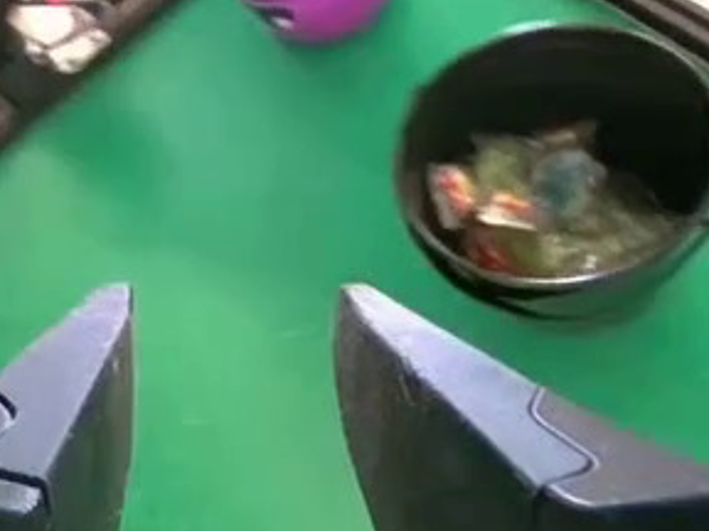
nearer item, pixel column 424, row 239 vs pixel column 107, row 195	pixel column 424, row 239
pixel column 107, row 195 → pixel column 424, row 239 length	324 mm
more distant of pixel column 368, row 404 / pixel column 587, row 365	pixel column 587, row 365
